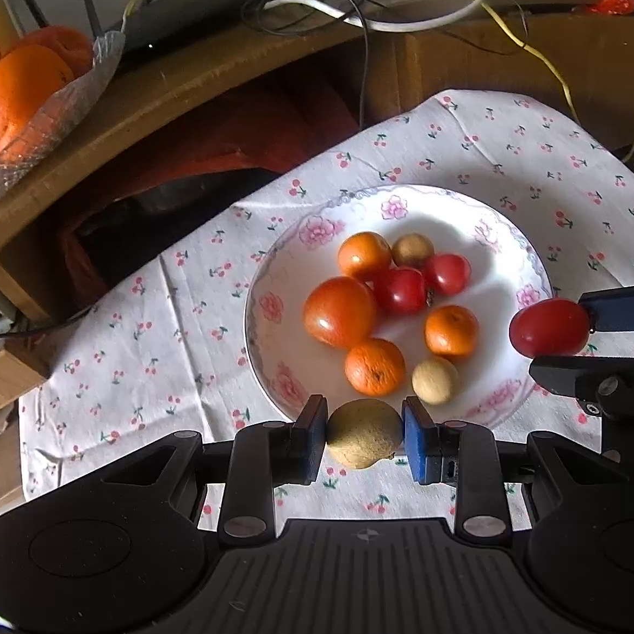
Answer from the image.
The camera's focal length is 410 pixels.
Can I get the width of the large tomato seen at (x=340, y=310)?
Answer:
0.041 meters
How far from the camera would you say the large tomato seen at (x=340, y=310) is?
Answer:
0.223 meters
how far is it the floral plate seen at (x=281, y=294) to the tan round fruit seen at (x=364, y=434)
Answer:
0.141 meters
